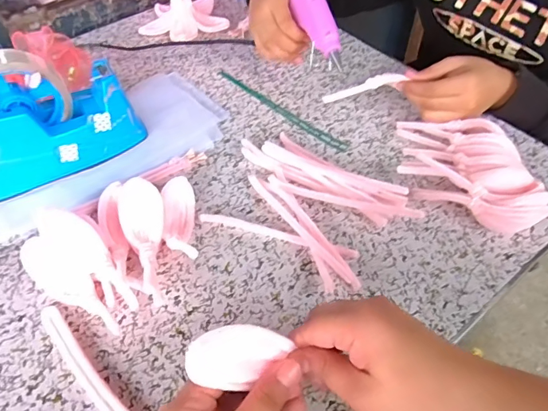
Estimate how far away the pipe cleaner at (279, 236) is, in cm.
39.5
